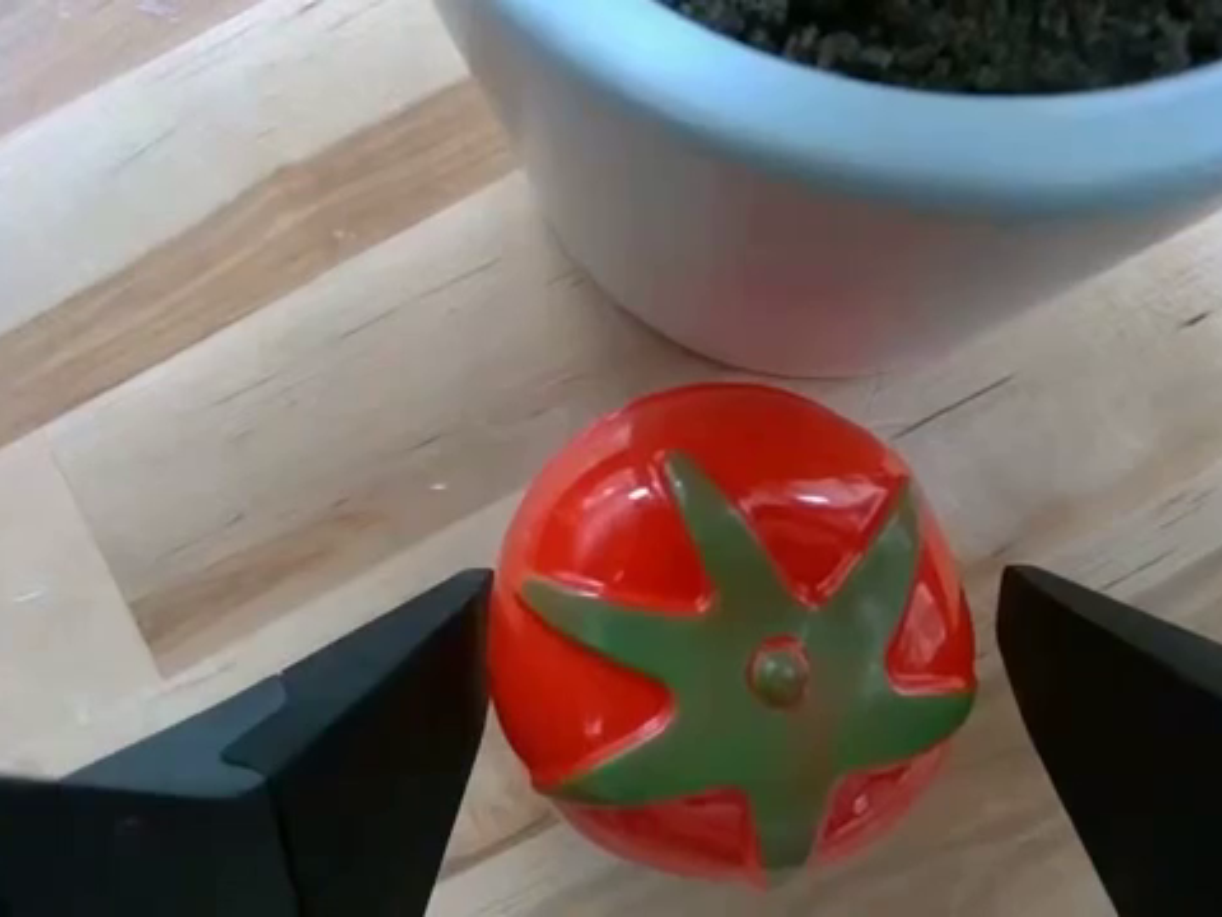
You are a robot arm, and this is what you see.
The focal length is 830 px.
Side to side, the width of the toy tomato is about 49mm.
The green star-shaped stalk appears at a camera distance of 77mm.
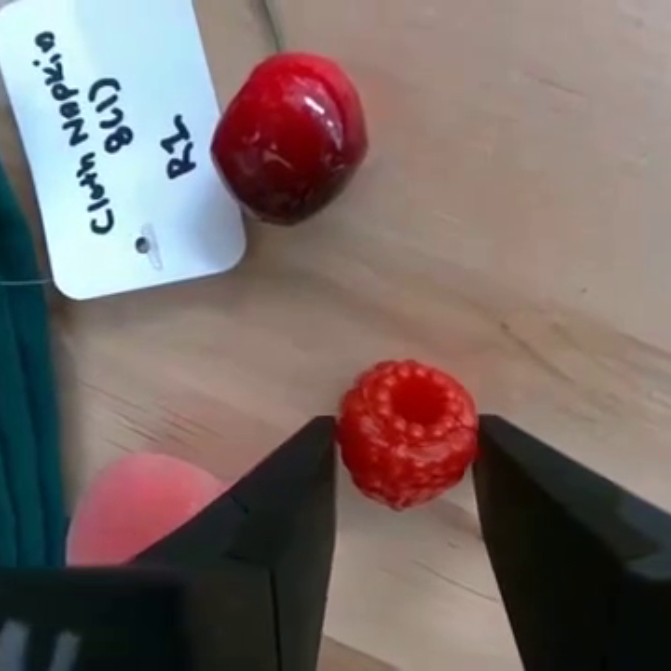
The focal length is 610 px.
Side to side, the width of the red berry @ (x=409, y=412) is about 23mm.
The red berry @ (x=409, y=412) appears at a camera distance of 98mm.
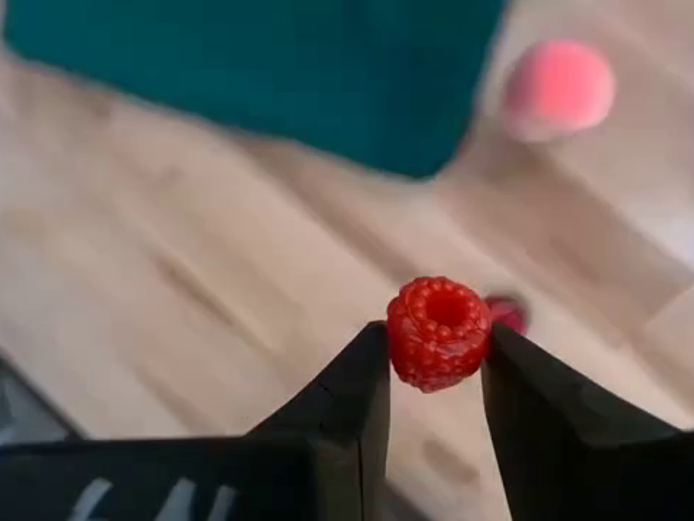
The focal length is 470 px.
Side to side, the width of the red raspberry @ (x=437, y=311) is about 21mm.
The green cloth appears at a camera distance of 185mm.
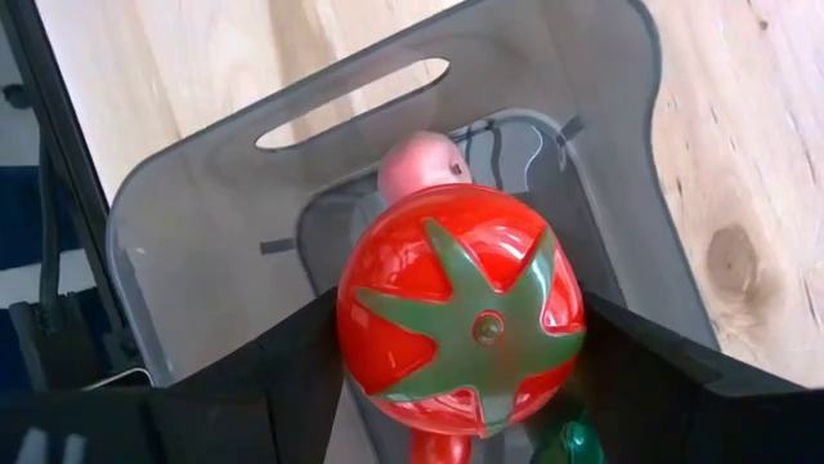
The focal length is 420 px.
Side to side, the width of the red toy tomato is about 48mm.
The green star-shaped calyx appears at a camera distance of 78mm.
